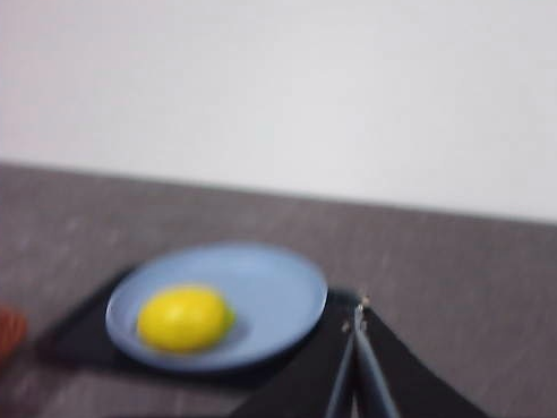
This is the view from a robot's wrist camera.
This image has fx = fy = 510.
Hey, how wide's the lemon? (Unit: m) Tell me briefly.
0.078 metres or so.
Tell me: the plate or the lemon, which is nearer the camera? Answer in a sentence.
That's the lemon.
